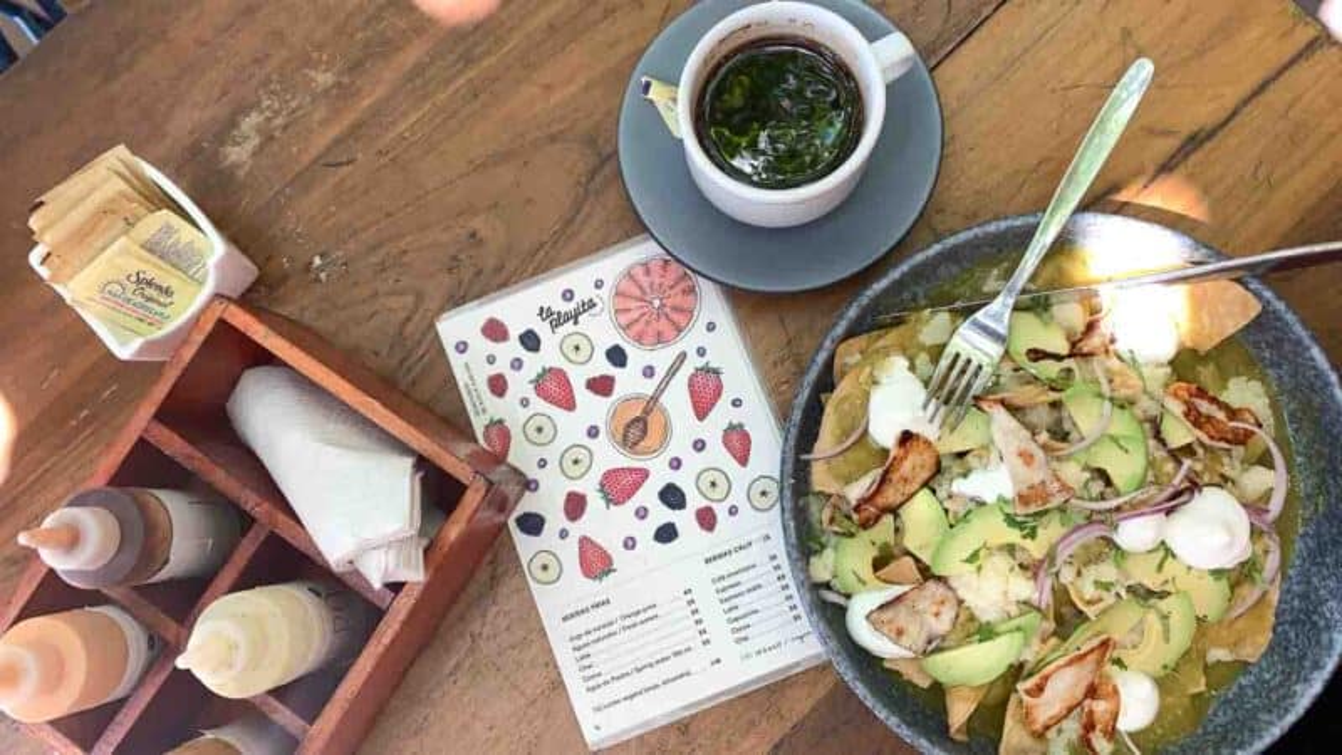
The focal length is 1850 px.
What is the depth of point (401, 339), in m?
0.99
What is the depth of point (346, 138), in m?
0.99
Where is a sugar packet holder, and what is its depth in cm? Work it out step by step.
Position in the image: (215, 282)
Endpoints: (93, 329), (232, 242)
Apparent span = sqrt((232 - 93)^2 + (329 - 242)^2) = 164 px
True span ≈ 8.4 cm
Distance from the camera = focal length * true span / apparent span = 1850 * 8.4 / 164 = 94.8 cm
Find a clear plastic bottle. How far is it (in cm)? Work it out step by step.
Position in the image: (275, 636)
Endpoints: (176, 663), (376, 609)
Apparent span = sqrt((376 - 176)^2 + (663 - 609)^2) = 207 px
True span ≈ 9.4 cm
Distance from the camera = focal length * true span / apparent span = 1850 * 9.4 / 207 = 84.0 cm
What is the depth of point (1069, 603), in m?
0.90
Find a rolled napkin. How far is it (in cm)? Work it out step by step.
Position in the image: (336, 473)
Endpoints: (247, 371), (423, 576)
Apparent span = sqrt((423 - 247)^2 + (576 - 371)^2) = 270 px
True span ≈ 12.7 cm
Distance from the camera = focal length * true span / apparent span = 1850 * 12.7 / 270 = 87.0 cm
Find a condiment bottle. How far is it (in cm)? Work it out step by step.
Position in the image: (135, 537)
Endpoints: (19, 542), (240, 531)
Apparent span = sqrt((240 - 19)^2 + (542 - 531)^2) = 221 px
True span ≈ 10.2 cm
Distance from the camera = focal length * true span / apparent span = 1850 * 10.2 / 221 = 85.4 cm
